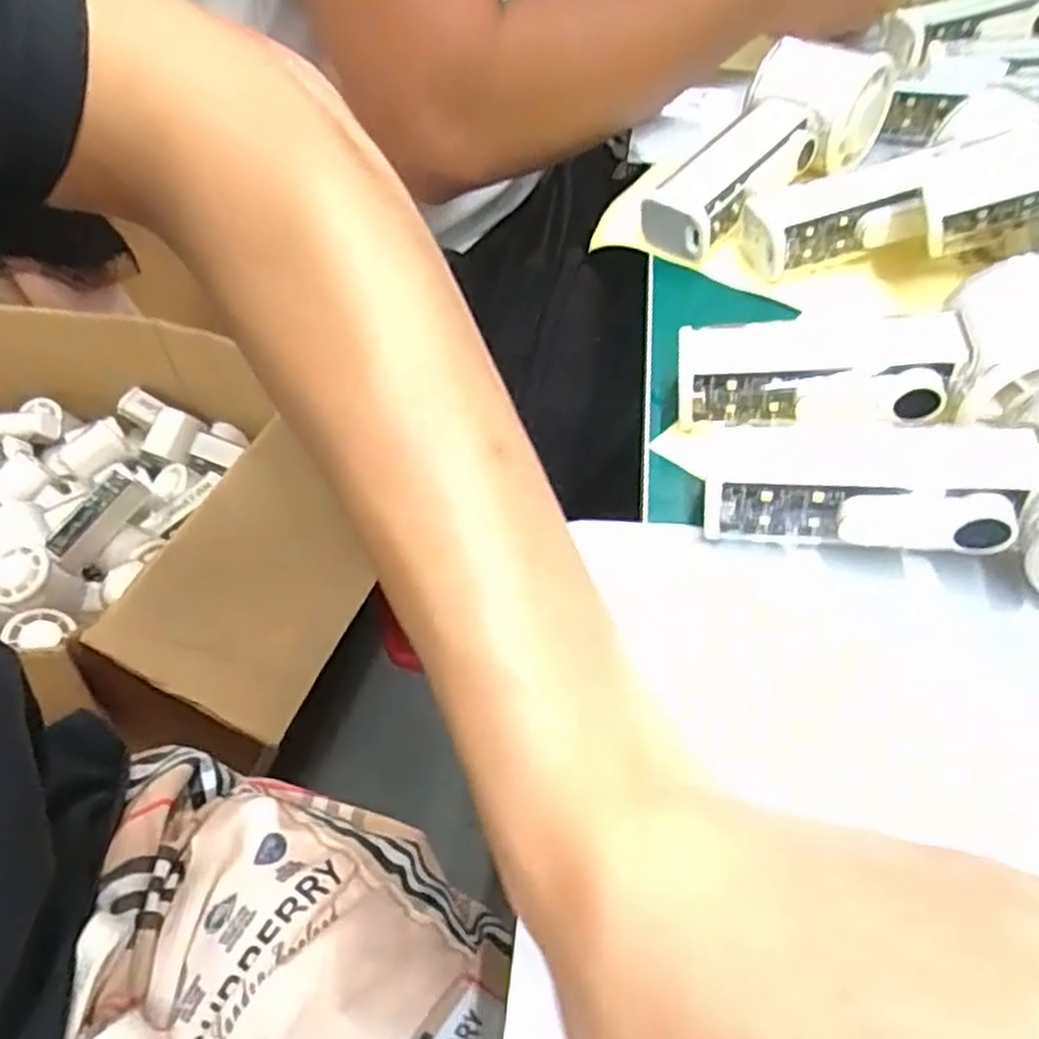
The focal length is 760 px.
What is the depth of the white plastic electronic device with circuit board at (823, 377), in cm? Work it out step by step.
Edges: (677, 370), (967, 363)
Real span ≈ 10.8 cm
Span in pixels = √((967 - 677)² + (370 - 363)²) = 290 px
Distance = focal length · real span / span in pixels = 760 · 10.8 / 290 = 28.3 cm
